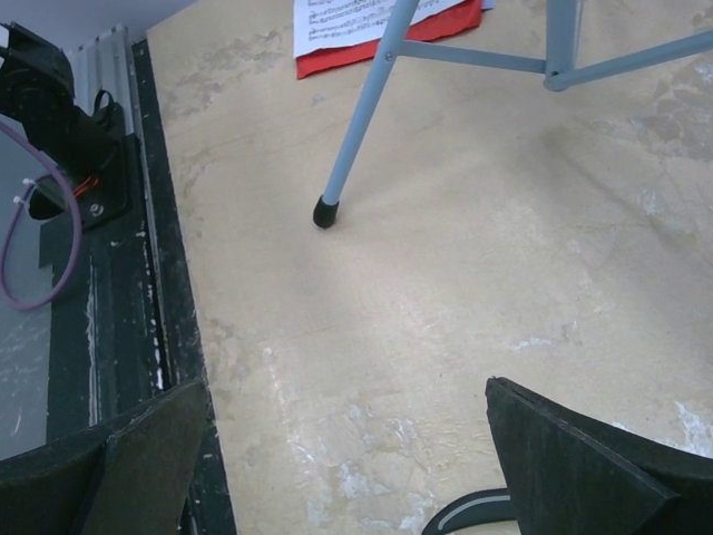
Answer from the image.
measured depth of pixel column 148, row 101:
61.9 cm
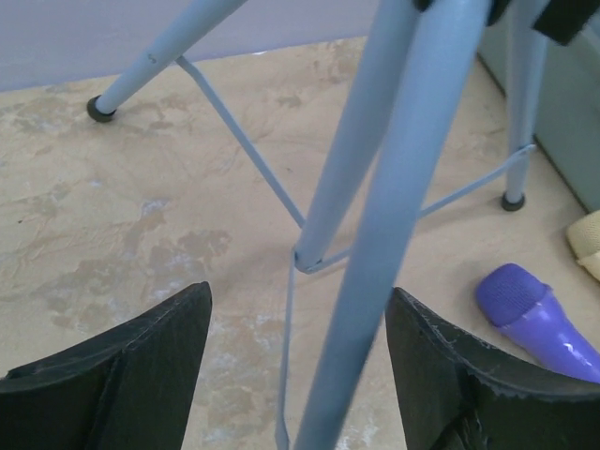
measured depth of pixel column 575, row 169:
37.0 cm
